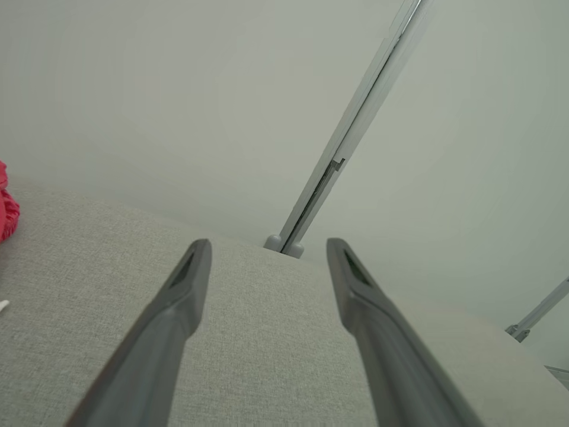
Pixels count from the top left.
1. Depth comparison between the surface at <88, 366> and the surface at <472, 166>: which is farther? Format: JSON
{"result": "surface at <472, 166>"}
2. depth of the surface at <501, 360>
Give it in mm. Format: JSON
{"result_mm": 497}
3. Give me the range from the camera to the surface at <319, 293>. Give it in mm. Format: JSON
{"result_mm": 408}
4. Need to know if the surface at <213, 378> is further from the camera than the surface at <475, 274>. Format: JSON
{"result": false}
